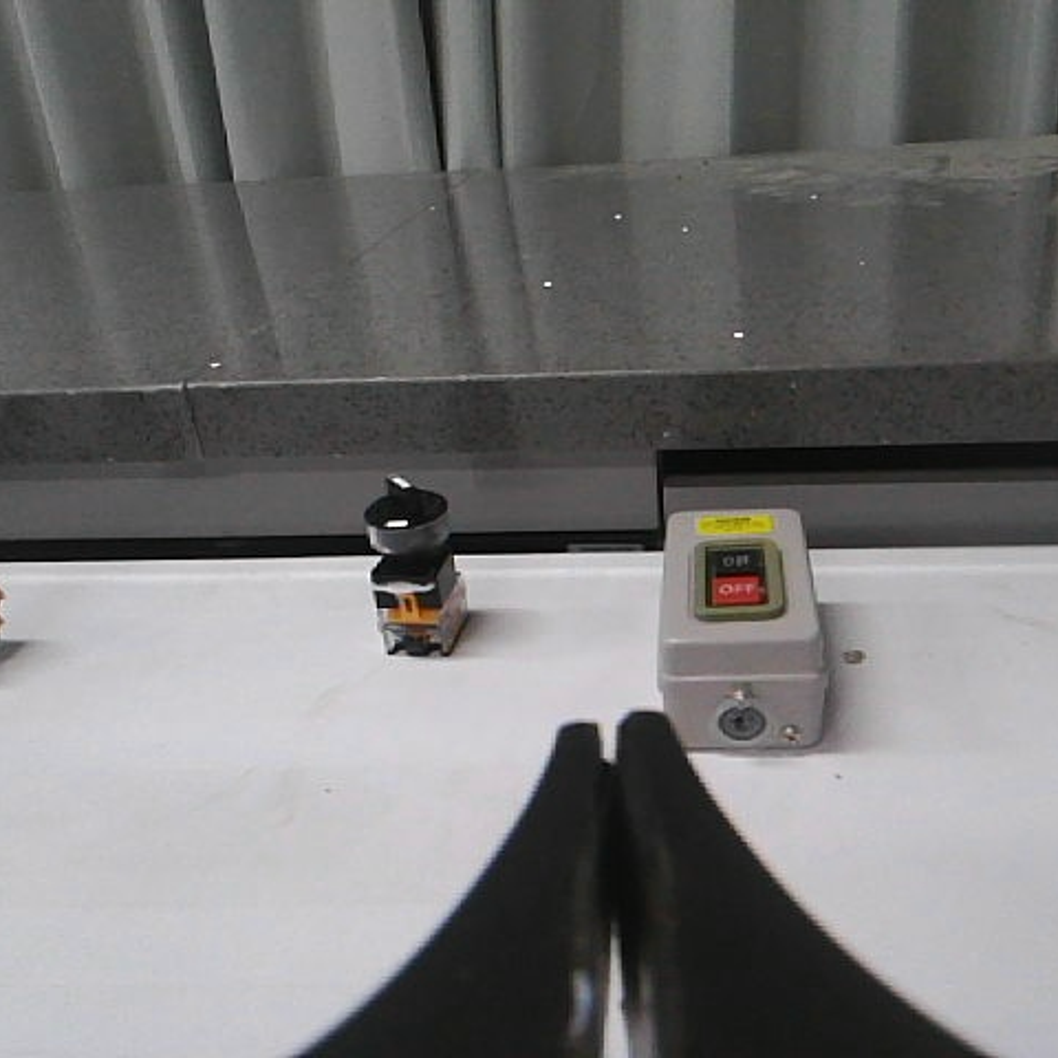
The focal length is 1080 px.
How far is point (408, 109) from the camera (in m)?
1.050
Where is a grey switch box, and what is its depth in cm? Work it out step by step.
Pixel: (739, 627)
Edge pixels: (660, 629), (821, 629)
Span in the image = 821 - 660 = 161 px
Physical span ~ 5.6 cm
Depth = focal length * physical span / span in the image = 1080 * 5.6 / 161 = 37.6 cm
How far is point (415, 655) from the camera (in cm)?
46.6
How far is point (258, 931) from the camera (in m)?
0.336
